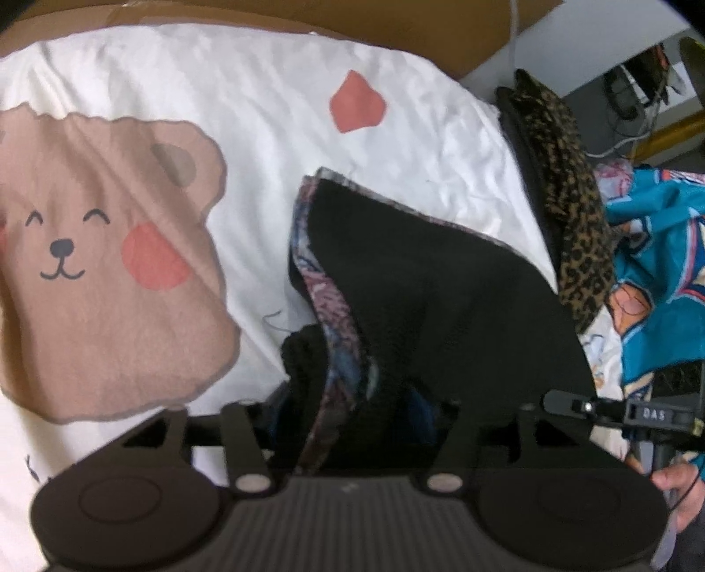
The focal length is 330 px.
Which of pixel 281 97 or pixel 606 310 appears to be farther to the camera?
pixel 606 310

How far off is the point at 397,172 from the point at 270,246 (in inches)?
4.73

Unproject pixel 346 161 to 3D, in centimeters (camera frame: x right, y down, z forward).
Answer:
(-0.3, -9.8, 20.5)

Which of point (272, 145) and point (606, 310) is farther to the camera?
point (606, 310)

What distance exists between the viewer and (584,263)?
0.28 metres

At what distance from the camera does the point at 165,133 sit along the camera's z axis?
144 millimetres

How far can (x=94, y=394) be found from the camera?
107 mm

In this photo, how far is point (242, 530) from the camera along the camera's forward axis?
0.04 m

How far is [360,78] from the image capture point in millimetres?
235

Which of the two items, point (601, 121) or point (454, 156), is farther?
point (601, 121)

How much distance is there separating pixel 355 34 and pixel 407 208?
0.26m

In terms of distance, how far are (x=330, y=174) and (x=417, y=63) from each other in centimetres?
21.9

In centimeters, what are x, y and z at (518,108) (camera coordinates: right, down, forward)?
(21.6, -25.6, 32.1)

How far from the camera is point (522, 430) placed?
7.4 cm

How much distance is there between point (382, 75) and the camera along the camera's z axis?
0.25m

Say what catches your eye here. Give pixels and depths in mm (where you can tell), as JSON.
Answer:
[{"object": "teal cloth", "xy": [661, 264]}, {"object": "white bedsheet", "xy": [265, 88], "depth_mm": 186}, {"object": "black garment", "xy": [423, 282]}]

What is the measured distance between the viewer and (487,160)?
0.960 ft

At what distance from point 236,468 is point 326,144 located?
0.20 metres
